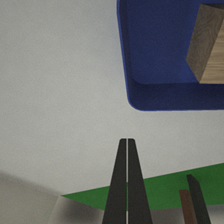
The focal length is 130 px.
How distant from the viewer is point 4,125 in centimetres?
36.1

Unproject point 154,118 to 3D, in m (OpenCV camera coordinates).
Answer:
(0.088, 0.012, 0.257)

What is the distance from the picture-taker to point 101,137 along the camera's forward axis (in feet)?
1.095

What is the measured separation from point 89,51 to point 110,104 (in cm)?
10.0

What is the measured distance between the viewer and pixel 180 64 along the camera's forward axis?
0.568ft

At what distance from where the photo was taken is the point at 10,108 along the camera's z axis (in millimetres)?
310

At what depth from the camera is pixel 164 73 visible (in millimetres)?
187

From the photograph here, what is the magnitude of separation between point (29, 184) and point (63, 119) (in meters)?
0.572

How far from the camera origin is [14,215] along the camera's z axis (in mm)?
655

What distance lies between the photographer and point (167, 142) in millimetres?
305

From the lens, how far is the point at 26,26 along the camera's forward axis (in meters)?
0.185

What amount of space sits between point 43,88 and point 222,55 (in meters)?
0.263

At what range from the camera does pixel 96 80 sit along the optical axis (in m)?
0.222

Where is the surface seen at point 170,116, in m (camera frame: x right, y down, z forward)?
(0.117, 0.009, 0.247)

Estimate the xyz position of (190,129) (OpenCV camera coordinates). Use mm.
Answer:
(167, 36, 261)

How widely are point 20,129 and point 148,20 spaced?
14.66 inches
